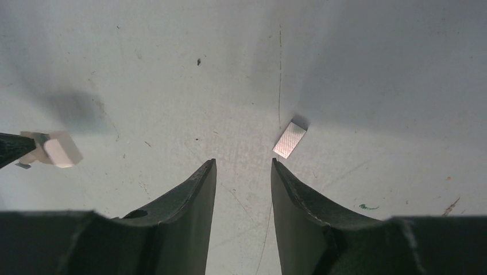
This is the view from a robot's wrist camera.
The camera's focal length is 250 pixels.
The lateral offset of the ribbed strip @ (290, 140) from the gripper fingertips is 3 centimetres to the right.
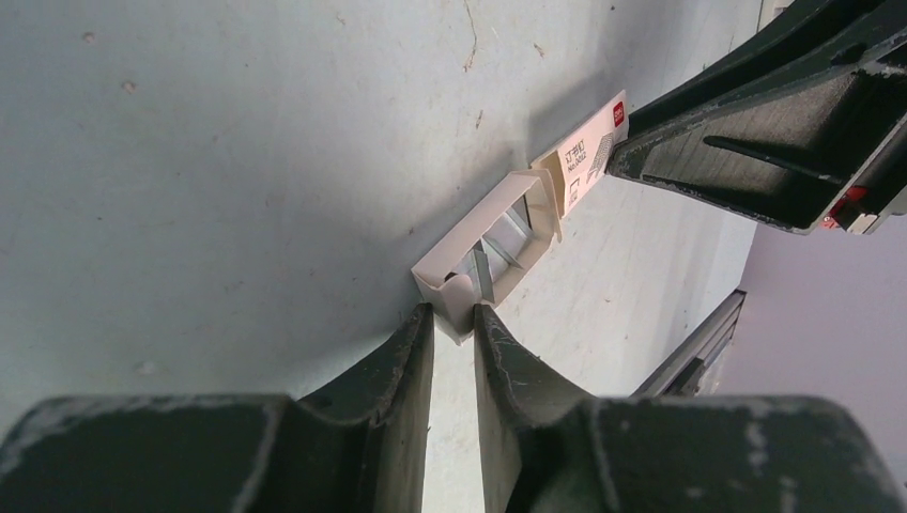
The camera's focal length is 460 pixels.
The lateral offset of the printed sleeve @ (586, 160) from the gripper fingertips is 5 centimetres to the right.
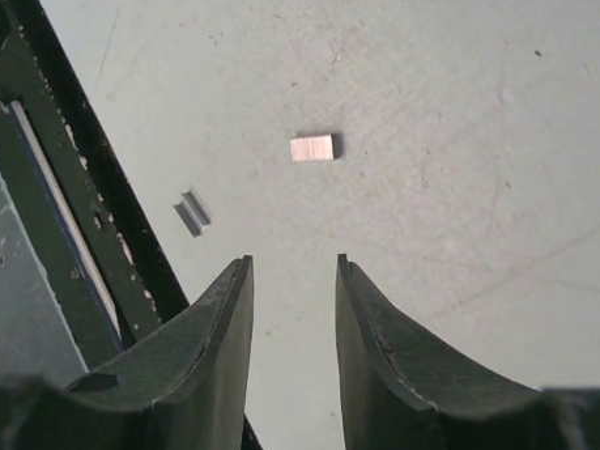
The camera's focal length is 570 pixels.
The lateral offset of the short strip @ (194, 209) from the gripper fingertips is 6 centimetres to the left.
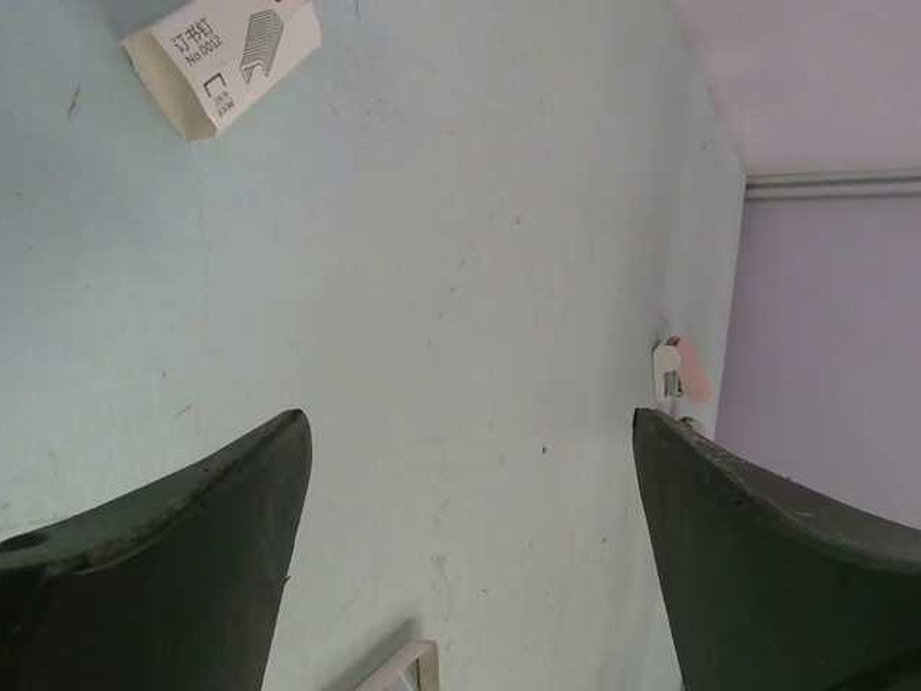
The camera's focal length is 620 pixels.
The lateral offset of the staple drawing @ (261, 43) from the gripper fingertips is 6 centimetres to the left.
